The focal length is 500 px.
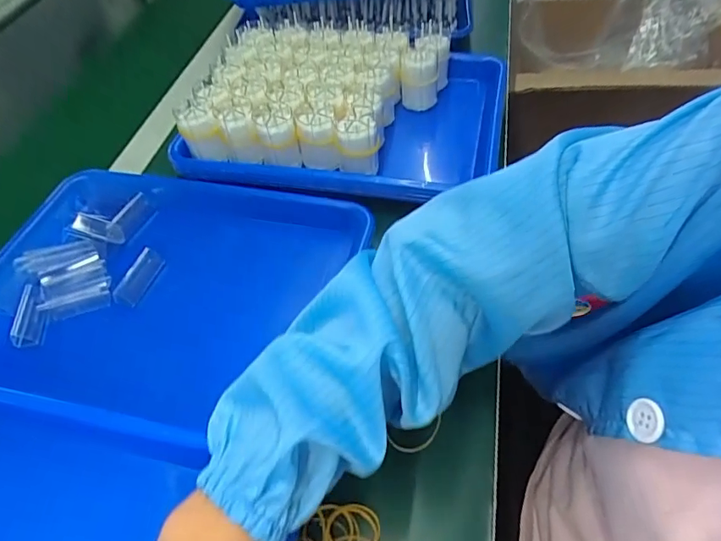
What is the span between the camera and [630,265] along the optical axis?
235mm

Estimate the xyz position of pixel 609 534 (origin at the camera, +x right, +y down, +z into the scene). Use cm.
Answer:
(13.7, 14.5, 27.4)

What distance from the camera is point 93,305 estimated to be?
1.435ft

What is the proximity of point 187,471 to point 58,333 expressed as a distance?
0.18 m

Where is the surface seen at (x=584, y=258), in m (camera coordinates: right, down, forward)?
(0.108, -0.006, 0.242)

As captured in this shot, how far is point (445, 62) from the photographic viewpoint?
0.56 m

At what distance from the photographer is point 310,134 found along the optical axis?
47.5cm

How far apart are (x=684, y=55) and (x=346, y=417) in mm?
1195

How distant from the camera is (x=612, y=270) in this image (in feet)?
0.79

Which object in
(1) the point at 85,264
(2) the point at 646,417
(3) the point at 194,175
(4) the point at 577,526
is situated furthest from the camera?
(3) the point at 194,175

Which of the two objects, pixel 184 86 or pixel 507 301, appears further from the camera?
pixel 184 86

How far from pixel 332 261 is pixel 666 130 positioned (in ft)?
0.99

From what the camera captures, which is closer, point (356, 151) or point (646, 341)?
point (646, 341)

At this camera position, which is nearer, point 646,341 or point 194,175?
point 646,341

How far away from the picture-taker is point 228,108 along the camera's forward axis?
0.49 m

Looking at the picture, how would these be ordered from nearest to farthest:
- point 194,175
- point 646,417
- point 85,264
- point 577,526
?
point 646,417, point 577,526, point 85,264, point 194,175

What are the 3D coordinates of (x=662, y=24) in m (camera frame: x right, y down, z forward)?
(0.645, -0.525, 1.072)

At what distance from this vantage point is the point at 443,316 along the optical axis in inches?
10.95

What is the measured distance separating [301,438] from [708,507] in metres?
0.18

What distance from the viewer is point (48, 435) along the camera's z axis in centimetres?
36.0

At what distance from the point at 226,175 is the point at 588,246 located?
1.197 ft

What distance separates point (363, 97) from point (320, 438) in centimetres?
35.6

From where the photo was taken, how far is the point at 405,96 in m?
0.58
